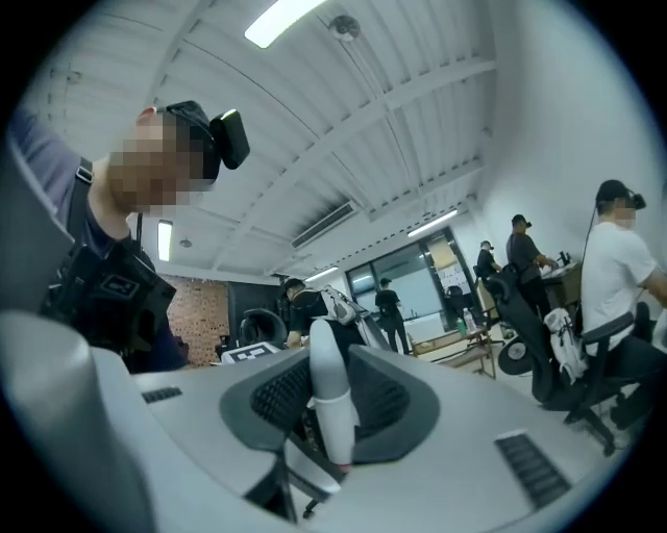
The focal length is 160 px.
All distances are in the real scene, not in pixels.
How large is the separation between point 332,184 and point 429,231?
119.99 inches

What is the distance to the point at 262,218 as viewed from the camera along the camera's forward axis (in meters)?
2.47

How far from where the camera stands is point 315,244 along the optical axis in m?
3.23

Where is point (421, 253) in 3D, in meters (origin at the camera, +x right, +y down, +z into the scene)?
(2.407, -0.304, 3.915)

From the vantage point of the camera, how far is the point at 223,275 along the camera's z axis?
3521 mm

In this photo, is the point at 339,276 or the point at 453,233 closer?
the point at 453,233

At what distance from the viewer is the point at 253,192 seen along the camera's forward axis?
194.4 centimetres

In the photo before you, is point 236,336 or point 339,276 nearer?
point 236,336

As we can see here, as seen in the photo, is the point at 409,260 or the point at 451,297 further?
the point at 409,260

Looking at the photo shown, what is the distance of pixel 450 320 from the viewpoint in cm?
318.7

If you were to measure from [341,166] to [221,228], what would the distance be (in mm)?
2222

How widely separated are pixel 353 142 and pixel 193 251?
3561 mm

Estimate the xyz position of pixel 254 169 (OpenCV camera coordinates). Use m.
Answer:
(-0.944, -1.165, 1.626)

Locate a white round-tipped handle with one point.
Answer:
(325,374)

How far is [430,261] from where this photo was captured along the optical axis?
3.74m

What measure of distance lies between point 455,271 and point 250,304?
4385 millimetres

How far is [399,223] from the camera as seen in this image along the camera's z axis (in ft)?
11.80

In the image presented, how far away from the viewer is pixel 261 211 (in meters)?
2.07
